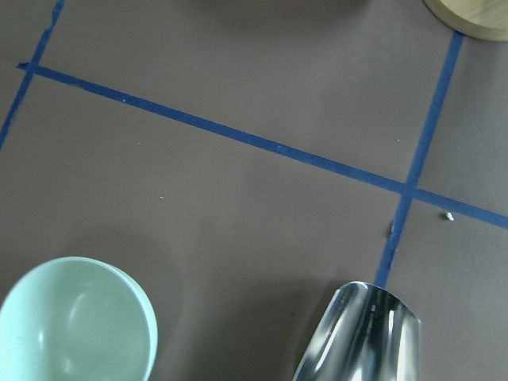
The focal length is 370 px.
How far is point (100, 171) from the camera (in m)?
0.36
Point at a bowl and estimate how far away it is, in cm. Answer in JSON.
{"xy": [78, 317], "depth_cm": 34.3}
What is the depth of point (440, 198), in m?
0.32
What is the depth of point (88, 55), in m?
0.38
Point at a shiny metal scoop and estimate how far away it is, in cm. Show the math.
Pixel: (366, 339)
Endpoints: (315, 331), (420, 331)
Size in pixels = 420 − 315 = 105 px
Physical size ≈ 8.3 cm
Depth = focal length × physical size / size in pixels = 370 × 8.3 / 105 = 29.2 cm
